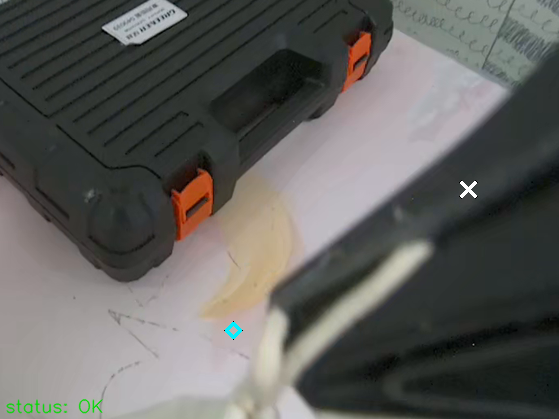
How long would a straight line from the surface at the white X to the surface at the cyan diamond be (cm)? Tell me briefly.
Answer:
Looks like 35.1 cm.
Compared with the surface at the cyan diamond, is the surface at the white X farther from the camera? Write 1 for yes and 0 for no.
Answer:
0
